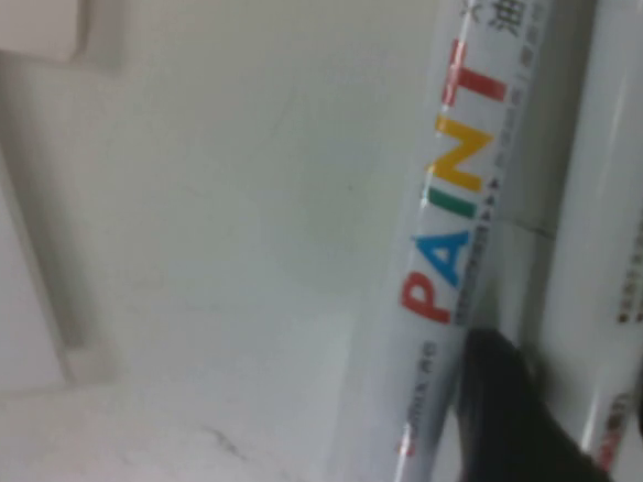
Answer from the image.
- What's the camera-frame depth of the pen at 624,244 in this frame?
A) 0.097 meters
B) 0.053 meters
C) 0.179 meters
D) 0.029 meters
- A) 0.097 meters
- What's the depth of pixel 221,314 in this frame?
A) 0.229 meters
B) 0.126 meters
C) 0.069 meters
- B) 0.126 meters
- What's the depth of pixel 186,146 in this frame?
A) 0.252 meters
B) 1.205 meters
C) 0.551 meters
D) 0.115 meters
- D) 0.115 meters
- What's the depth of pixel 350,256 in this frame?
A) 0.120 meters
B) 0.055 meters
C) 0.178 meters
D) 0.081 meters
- A) 0.120 meters
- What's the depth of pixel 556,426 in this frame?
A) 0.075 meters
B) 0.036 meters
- A) 0.075 meters
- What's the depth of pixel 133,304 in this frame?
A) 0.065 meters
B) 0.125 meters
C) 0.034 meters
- B) 0.125 meters
